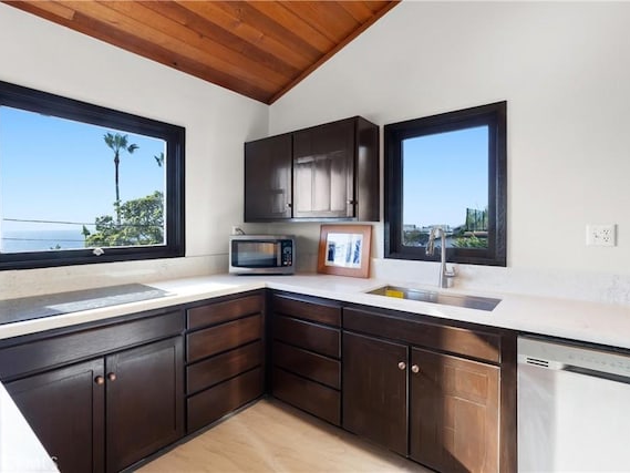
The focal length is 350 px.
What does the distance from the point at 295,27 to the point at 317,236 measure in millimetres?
1482

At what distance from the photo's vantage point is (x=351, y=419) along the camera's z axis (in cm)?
194

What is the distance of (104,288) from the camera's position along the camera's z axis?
6.81ft

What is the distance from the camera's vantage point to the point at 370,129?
235 cm

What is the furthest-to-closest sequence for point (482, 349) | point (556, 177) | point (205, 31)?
point (205, 31)
point (556, 177)
point (482, 349)

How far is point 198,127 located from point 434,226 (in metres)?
1.84

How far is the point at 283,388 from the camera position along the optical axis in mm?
2271

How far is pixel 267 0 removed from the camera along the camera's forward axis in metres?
2.05

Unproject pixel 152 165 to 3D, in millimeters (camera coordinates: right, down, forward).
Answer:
(-1145, -498, 2474)

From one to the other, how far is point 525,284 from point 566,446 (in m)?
0.82

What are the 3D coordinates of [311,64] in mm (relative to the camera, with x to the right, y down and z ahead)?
(-26, -1348, 2752)

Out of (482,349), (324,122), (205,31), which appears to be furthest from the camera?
(324,122)

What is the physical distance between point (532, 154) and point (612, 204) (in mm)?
438

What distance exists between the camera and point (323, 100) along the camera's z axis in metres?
2.73

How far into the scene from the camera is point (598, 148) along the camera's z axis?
5.54ft

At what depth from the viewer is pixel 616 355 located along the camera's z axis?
1204 mm

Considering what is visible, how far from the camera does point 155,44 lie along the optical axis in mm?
2207

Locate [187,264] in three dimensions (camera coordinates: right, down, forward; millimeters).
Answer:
(-934, 204, 2578)

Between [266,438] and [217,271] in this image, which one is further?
[217,271]

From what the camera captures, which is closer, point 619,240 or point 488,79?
point 619,240

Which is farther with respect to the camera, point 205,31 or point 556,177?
point 205,31

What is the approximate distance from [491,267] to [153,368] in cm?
191

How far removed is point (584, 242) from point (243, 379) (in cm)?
205
